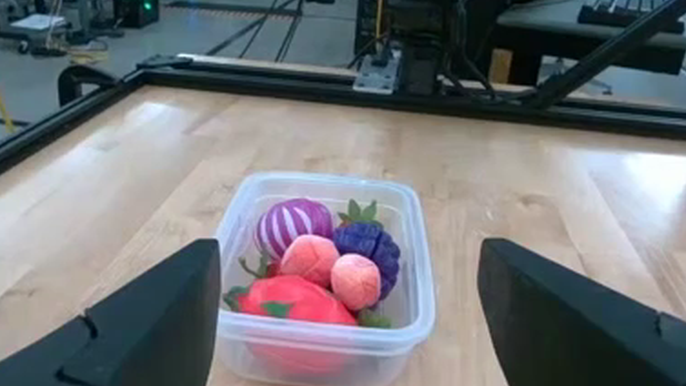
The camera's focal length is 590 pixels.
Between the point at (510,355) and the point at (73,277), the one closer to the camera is the point at (510,355).
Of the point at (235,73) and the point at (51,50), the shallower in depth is the point at (235,73).
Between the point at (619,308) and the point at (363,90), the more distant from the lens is the point at (363,90).
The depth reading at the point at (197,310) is 87mm.
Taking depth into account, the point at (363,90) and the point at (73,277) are 460mm apart.
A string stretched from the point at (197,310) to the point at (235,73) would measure 742mm.
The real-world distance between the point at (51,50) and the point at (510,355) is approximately 4173mm.
